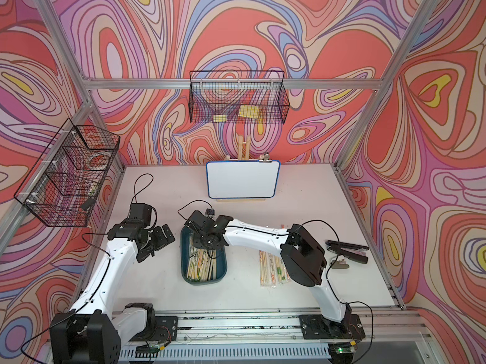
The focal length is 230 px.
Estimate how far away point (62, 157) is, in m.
0.767
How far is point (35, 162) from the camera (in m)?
0.656
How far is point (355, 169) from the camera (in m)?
1.136
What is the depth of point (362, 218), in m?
1.071
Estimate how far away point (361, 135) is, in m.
1.080
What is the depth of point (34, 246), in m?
0.698
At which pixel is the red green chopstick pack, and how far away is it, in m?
(264, 257), 0.902 m
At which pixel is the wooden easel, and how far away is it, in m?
(246, 157), 0.913 m
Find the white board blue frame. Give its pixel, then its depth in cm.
(235, 179), 96.4 cm
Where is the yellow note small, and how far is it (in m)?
(222, 118), 0.843 m
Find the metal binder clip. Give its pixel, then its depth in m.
(265, 158), 0.885 m
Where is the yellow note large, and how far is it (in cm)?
(245, 111), 91.1 cm
